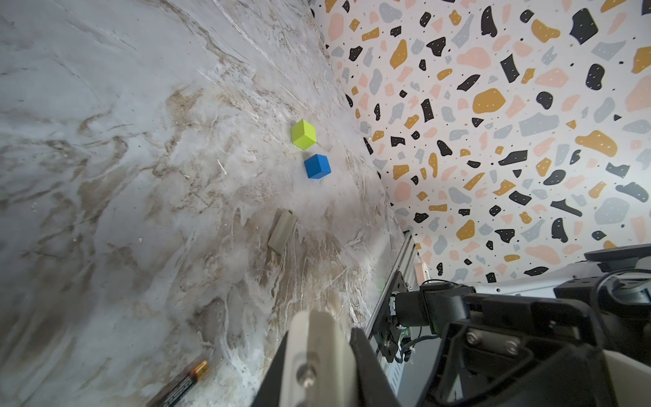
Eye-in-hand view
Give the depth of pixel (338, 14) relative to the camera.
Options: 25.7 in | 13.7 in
25.7 in

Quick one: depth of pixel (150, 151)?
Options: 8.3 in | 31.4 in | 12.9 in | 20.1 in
8.3 in

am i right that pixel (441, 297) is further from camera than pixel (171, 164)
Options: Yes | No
Yes

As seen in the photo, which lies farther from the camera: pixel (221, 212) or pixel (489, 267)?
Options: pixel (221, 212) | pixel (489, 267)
pixel (489, 267)

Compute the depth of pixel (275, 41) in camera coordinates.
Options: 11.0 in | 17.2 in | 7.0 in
17.2 in

